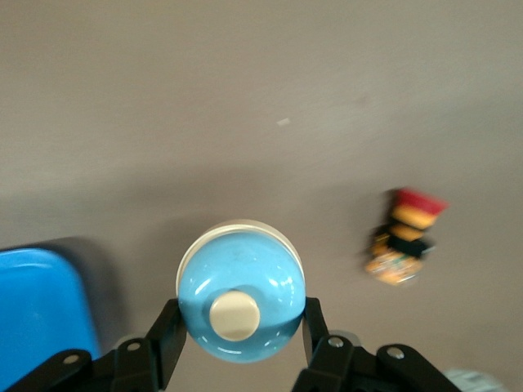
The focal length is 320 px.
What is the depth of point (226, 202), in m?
0.28
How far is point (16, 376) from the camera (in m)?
0.30
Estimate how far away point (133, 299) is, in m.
0.29
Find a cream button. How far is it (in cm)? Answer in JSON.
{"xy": [234, 314], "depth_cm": 12.5}
